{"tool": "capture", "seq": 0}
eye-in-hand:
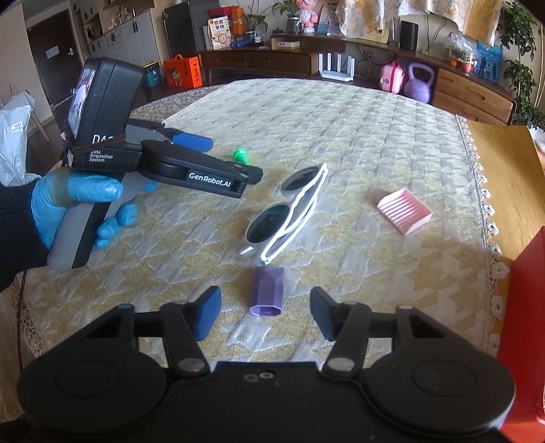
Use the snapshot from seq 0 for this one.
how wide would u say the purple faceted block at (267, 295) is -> Roughly 2.2 centimetres
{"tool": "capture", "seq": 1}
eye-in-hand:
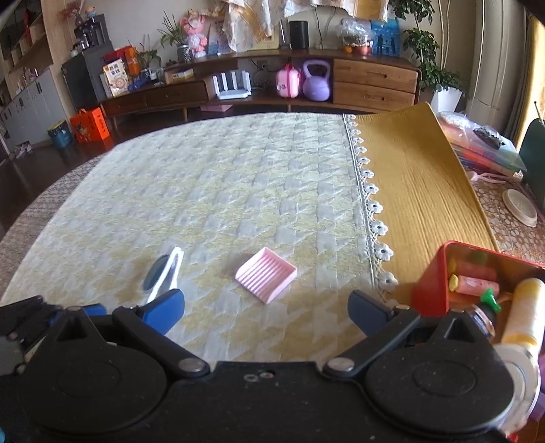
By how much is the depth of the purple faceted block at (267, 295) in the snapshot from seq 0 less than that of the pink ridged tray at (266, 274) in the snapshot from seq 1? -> 6.9 centimetres
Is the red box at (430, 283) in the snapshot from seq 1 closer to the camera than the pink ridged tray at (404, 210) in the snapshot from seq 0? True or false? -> True
